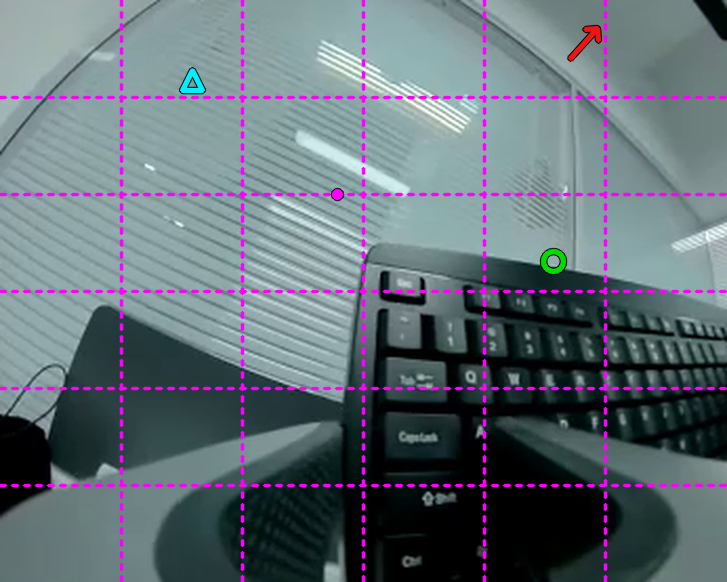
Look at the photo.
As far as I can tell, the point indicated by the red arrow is 45.1 inches from the camera.
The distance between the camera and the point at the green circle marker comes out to 28.4 inches.
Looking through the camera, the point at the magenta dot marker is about 22.8 inches away.
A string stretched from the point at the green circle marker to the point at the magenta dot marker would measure 22.3 inches.
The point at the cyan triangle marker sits 21.1 inches from the camera.
